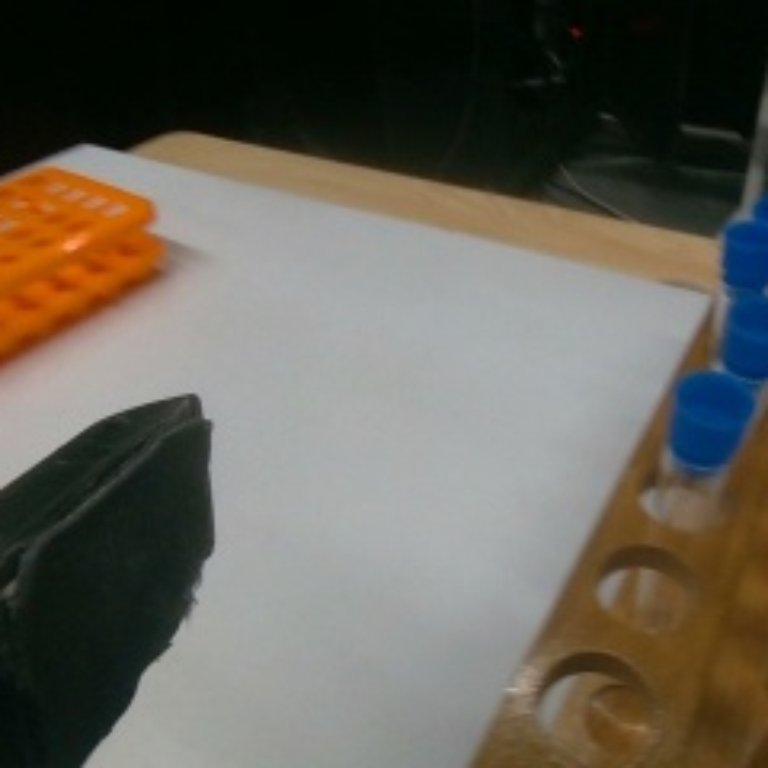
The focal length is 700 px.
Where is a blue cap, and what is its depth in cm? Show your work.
Position in the image: (715, 401)
Edge pixels: (704, 464), (719, 373)
Span in the image = √((719 - 704)² + (464 - 373)²) = 92 px
Actual span ≈ 2.0 cm
Depth = focal length · actual span / span in the image = 700 · 2.0 / 92 = 15.2 cm
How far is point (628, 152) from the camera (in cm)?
206.3
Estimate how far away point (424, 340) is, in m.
0.373
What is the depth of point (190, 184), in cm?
55.1
